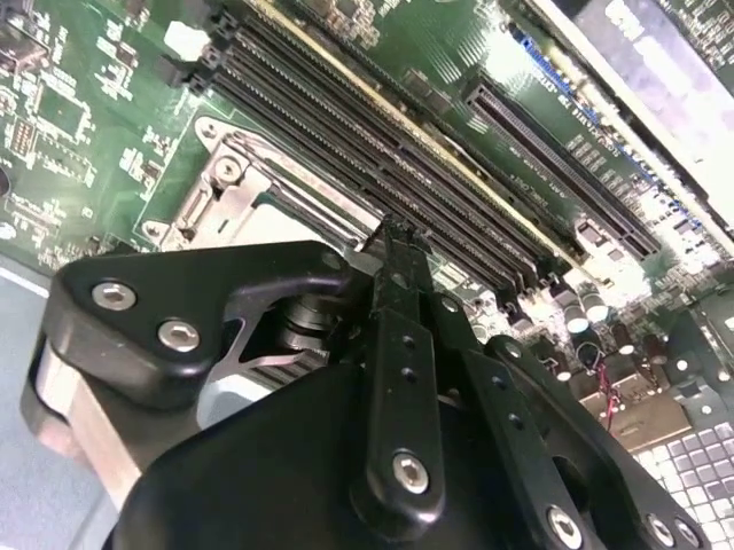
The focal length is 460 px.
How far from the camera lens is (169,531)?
4.9 centimetres

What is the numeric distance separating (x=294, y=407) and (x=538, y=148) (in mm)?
110

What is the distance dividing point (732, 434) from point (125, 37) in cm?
25.1

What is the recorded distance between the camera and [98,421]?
6.6 cm

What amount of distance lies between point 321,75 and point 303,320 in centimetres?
7.7

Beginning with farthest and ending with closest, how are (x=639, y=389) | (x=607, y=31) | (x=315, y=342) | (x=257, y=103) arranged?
1. (x=639, y=389)
2. (x=257, y=103)
3. (x=315, y=342)
4. (x=607, y=31)

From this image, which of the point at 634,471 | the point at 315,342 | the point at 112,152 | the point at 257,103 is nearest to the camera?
the point at 634,471

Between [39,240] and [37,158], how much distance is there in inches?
1.70

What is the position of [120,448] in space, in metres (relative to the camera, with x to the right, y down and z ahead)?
(-0.034, 0.024, 0.063)

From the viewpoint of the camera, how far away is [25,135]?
0.17 m

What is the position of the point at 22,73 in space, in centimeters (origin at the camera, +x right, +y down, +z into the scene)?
(-11.5, -6.7, 15.1)

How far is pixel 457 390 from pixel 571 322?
11.3cm

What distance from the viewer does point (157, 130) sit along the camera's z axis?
0.16 m

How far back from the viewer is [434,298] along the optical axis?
4.80 inches

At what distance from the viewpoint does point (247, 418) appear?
0.07m

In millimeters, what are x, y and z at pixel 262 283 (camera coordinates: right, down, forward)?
(-20, 2, 91)

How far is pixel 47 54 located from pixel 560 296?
0.19m

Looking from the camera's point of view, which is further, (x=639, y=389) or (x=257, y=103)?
(x=639, y=389)

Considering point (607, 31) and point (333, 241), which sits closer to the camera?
point (607, 31)

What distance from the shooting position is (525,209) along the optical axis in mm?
164

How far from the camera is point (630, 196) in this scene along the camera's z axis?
0.512ft

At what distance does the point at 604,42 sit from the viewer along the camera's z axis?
67 mm

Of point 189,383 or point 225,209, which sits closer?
point 189,383
